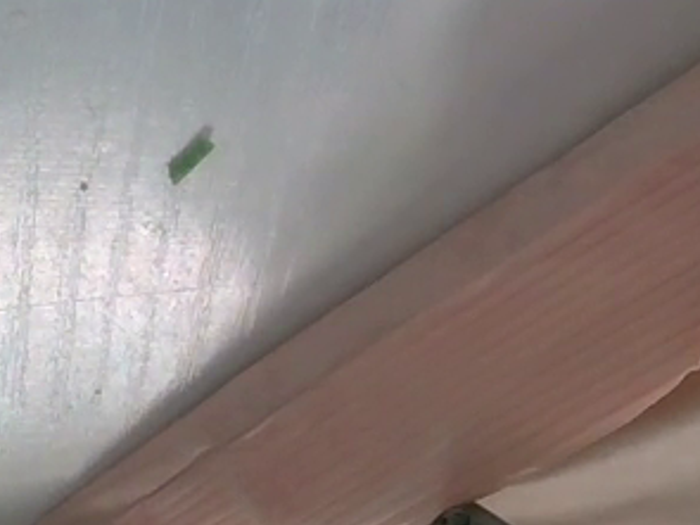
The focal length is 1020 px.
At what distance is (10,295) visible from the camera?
122 millimetres

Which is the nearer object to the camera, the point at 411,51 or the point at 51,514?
the point at 411,51

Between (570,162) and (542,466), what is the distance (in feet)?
0.136

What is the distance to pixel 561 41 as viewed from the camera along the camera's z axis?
129 millimetres

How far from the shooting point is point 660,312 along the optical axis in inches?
5.36

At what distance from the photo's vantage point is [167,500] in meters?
0.142

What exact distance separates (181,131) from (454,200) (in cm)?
4.0

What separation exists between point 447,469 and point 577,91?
52 millimetres

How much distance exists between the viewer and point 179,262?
12.8 centimetres

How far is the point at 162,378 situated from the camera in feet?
0.459

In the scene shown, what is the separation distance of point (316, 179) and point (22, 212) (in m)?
0.036

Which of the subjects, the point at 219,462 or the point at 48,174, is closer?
the point at 48,174

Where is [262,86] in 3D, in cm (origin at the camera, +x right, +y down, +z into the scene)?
(-1.0, -1.9, 11.7)

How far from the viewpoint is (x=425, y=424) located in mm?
141

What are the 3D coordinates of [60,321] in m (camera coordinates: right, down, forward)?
(-0.037, 0.007, 0.127)

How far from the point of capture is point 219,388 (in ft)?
0.474

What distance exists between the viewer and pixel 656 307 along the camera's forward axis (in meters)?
0.136

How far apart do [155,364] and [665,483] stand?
0.074m

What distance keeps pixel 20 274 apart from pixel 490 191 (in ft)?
0.203

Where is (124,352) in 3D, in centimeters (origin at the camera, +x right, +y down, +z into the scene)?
(-3.0, 1.2, 13.4)
